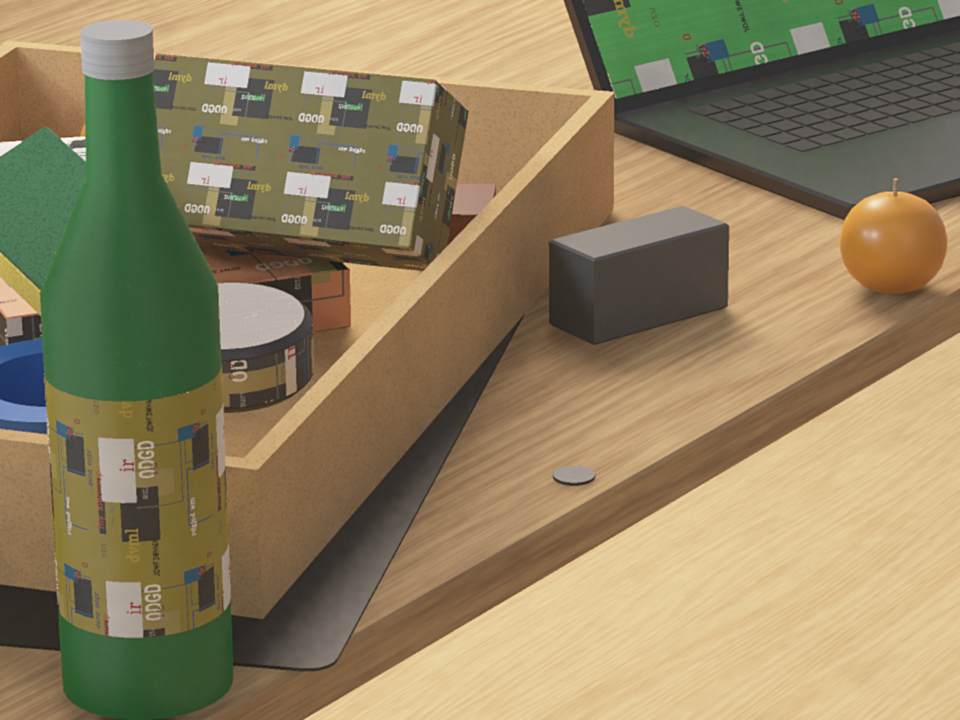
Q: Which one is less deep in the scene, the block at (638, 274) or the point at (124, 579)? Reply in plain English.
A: Of the block at (638, 274) and the point at (124, 579), the one in front from the camera's view is the point at (124, 579).
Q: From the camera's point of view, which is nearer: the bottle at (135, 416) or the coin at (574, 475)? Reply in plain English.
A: Between the bottle at (135, 416) and the coin at (574, 475), the lens is nearest to the bottle.
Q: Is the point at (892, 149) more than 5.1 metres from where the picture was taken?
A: Nope.
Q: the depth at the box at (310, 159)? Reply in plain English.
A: In this image, the depth of the box at (310, 159) is roughly 1.9 metres.
